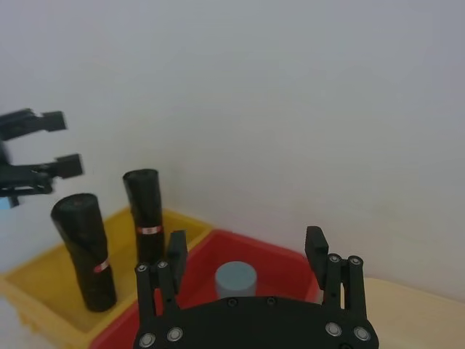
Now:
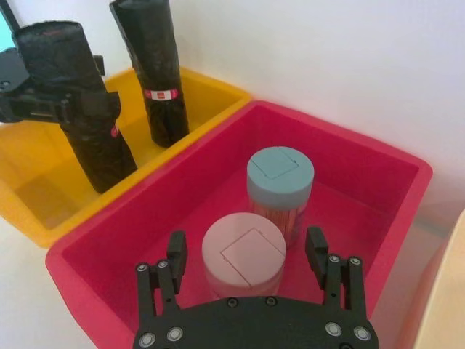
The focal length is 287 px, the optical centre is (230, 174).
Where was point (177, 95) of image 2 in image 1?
[161, 229]
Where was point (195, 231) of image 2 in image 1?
hidden
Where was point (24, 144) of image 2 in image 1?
[38, 275]
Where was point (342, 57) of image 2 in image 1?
[264, 204]
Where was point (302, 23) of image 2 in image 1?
[240, 186]
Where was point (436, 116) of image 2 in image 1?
hidden
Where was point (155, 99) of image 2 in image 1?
[144, 234]
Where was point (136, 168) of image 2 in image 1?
[128, 286]
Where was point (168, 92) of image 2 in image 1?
[155, 228]
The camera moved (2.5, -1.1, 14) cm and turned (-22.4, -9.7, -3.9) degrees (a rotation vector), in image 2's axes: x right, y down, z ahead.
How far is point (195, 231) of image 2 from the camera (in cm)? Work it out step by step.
Same point in image 1: hidden, so can't triangulate
Estimated depth: about 26.4 cm
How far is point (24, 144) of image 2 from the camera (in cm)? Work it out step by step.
Same point in image 1: (38, 275)
Lens distortion: small
Corrected for the turn = (38, 275) rotated by (22.4, 9.7, 3.9) degrees = (107, 145)
Parallax in x = 107 - 24 = 83 px
Pixels from centre = 107 - 230 = -123 px
Depth = (focal length * move right - pixels from centre * move ahead) / parallax = (287 * 2.5 - (-123) * 14) / 83 = (717.5 - (-1722)) / 83 = 2439.5 / 83 = 29.4 cm
